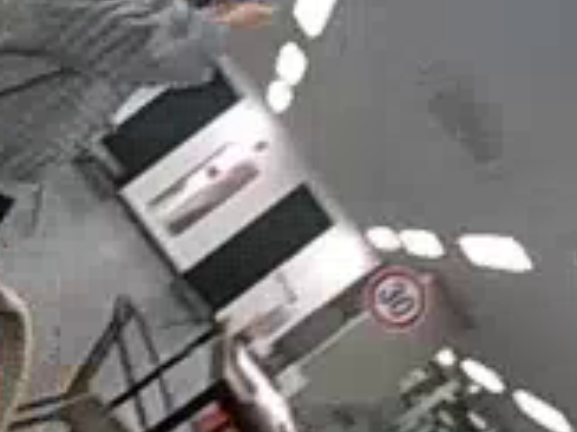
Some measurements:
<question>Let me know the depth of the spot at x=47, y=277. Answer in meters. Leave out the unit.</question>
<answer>4.61</answer>
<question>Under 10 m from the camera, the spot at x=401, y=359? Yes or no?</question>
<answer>Yes</answer>
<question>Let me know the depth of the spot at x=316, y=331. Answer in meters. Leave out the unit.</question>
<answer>8.07</answer>
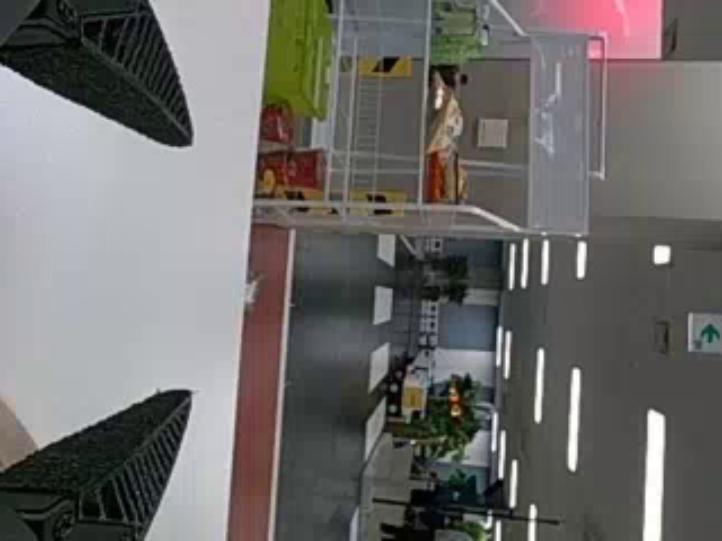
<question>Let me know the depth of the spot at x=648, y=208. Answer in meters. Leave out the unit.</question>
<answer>1.95</answer>
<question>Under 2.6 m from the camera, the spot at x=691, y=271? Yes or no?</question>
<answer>No</answer>
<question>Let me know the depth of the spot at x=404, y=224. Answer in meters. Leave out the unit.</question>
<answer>2.44</answer>
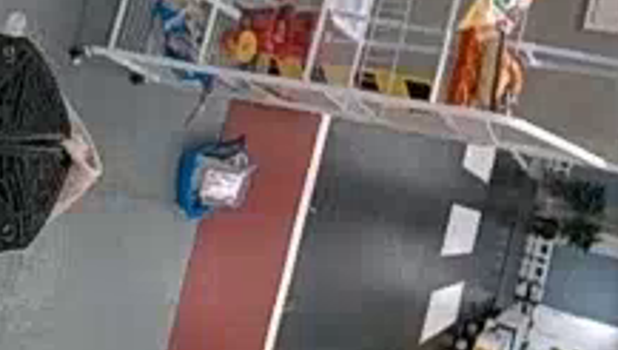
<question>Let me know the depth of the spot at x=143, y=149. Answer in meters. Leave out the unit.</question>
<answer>1.86</answer>
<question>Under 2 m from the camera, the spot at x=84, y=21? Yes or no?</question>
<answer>Yes</answer>
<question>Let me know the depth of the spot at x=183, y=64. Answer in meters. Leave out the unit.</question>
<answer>1.41</answer>
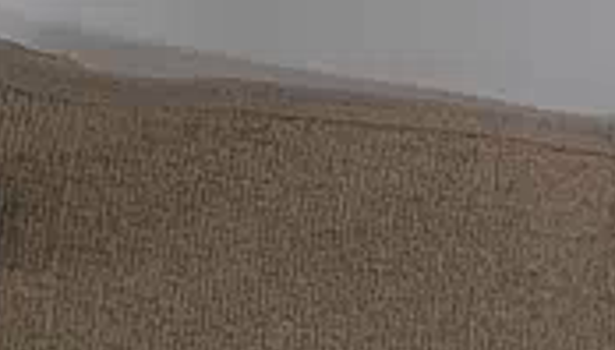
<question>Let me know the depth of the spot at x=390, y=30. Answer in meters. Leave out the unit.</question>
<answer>0.22</answer>
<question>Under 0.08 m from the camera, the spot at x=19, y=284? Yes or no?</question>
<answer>No</answer>
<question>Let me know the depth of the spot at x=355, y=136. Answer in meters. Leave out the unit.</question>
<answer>0.22</answer>
